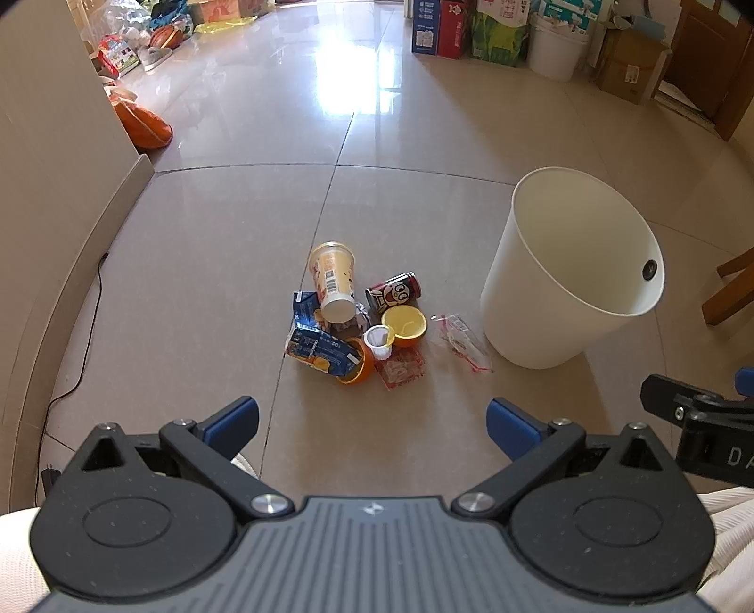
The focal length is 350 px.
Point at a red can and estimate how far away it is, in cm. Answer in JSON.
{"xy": [394, 293], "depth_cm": 57.4}
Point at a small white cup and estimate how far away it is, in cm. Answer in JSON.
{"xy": [380, 342], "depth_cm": 53.7}
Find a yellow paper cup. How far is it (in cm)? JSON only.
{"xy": [332, 281], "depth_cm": 53.7}
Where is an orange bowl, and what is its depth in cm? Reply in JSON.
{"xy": [404, 327], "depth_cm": 56.4}
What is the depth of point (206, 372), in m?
0.558
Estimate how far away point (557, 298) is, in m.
0.347
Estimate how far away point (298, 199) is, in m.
0.727
